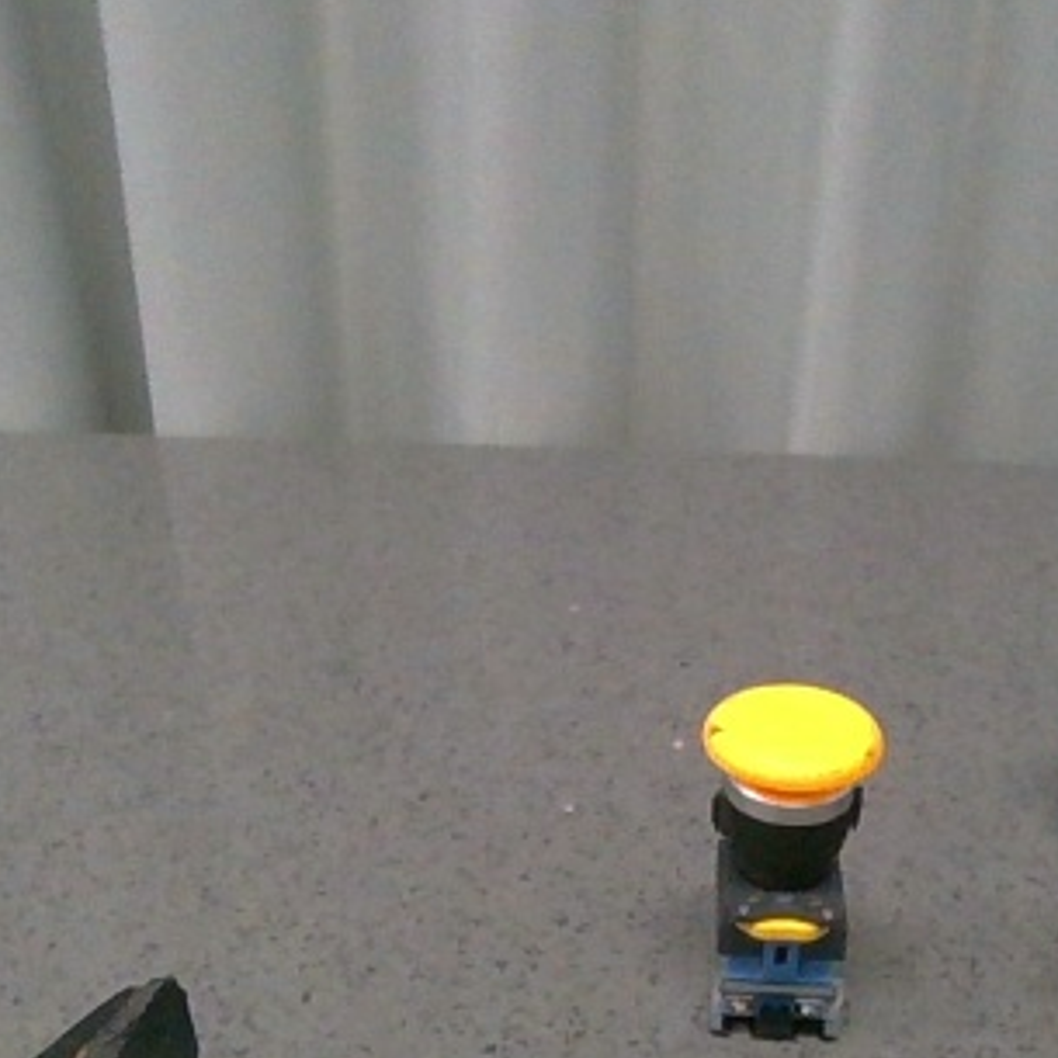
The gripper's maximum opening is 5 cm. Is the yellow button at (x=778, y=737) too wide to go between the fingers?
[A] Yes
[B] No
B
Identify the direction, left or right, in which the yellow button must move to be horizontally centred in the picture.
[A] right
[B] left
B
